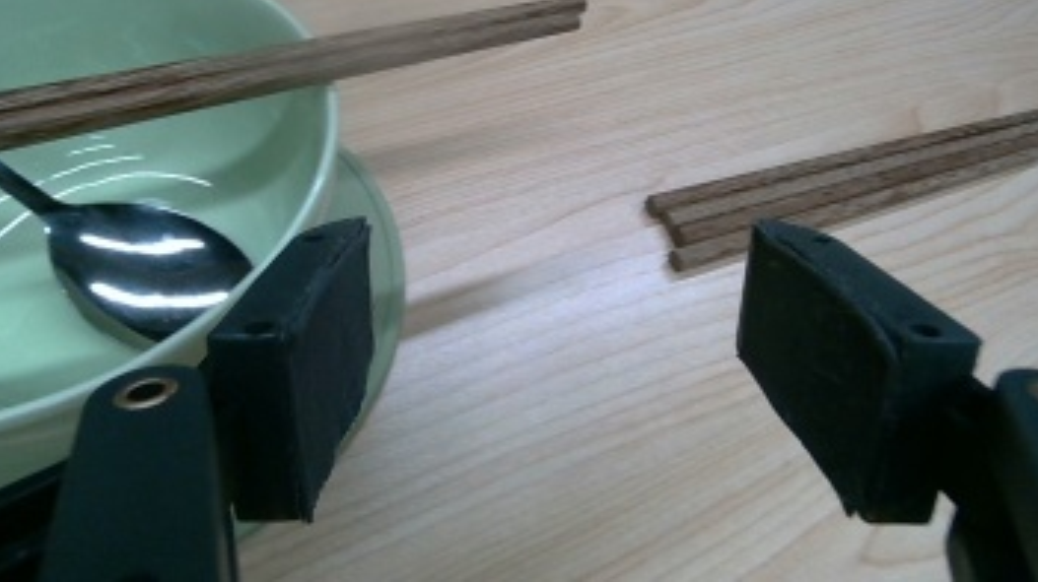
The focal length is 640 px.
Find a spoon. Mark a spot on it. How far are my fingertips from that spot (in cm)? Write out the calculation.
Where the fingertips would meet: pixel (549, 270), depth ≈ 11.4 cm
Spoon: pixel (146, 267), depth ≈ 15.2 cm
Forward = object depth - fingertip depth = 15.2 - 11.4 = 3.8 cm
Right of the fingertips ≈ -9.2 cm
Down from the fingertips ≈ 0.2 cm
Straight-line distance = √(forward² + right² + down²) = √(3.8² + (-9.2)² + 0.2²) = 10.0 cm
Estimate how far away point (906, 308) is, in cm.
7.2
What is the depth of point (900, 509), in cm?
7.1
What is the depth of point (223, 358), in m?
0.07
